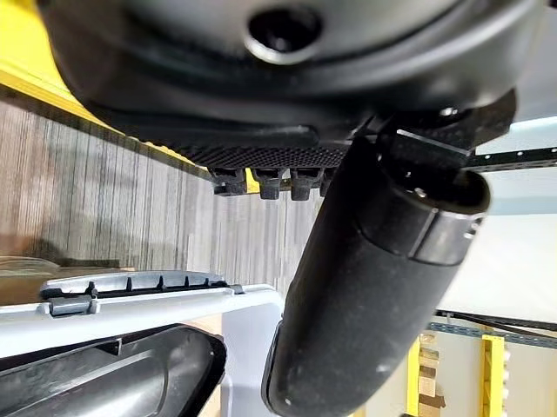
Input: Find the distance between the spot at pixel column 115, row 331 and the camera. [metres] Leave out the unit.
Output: 0.210
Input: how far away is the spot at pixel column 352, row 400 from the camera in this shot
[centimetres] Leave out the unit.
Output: 8.2
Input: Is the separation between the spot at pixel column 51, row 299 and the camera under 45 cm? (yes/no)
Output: yes
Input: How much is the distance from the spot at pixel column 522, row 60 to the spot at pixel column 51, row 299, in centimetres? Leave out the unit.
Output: 27.6
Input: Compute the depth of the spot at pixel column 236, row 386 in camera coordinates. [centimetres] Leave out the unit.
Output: 39.7
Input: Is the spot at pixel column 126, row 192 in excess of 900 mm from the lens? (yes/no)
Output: no
